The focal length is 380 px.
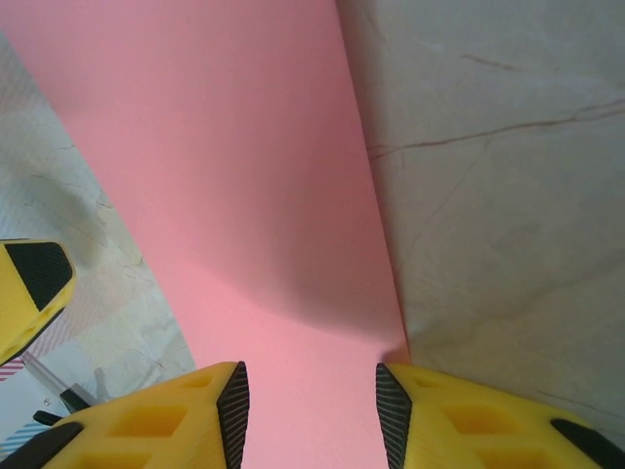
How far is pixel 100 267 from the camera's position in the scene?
17.8cm

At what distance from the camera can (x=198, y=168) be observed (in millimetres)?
97

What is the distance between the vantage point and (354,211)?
74mm

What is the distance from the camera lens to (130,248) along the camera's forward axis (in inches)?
5.82

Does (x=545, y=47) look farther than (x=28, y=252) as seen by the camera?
No

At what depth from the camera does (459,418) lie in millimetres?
68

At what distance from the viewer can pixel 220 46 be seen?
75 millimetres

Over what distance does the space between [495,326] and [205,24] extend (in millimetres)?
79

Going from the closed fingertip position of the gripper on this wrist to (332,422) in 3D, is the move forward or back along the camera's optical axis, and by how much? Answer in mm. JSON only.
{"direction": "forward", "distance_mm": 23}

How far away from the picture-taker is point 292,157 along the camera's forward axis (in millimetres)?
77

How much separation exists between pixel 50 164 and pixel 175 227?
8.1cm

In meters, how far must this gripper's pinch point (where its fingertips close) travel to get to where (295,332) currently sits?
0.02

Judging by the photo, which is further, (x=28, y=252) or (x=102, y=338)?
(x=102, y=338)

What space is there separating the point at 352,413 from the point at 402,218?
0.215ft

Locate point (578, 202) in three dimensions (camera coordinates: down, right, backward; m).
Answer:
(-0.005, 0.037, -0.052)

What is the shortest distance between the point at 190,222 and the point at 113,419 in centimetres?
5.9

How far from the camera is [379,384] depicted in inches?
3.59

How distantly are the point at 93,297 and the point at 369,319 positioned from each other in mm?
179

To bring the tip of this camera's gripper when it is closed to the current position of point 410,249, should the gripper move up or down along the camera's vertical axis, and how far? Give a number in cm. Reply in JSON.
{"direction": "up", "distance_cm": 3.3}

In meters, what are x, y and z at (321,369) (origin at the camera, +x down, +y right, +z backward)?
(0.037, 0.004, -0.106)

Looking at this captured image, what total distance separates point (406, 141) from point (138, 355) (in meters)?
0.20

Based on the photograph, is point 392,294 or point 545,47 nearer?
point 545,47

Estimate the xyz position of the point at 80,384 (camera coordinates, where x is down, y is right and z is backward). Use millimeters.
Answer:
(141, -215, -360)

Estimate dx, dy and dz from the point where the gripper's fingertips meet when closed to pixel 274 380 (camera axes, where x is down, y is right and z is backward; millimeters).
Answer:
(12, -12, -32)

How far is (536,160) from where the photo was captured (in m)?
0.05

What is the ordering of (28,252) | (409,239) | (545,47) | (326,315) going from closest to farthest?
(545,47) < (409,239) < (326,315) < (28,252)

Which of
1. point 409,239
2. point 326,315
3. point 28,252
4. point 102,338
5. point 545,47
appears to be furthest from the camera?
point 102,338
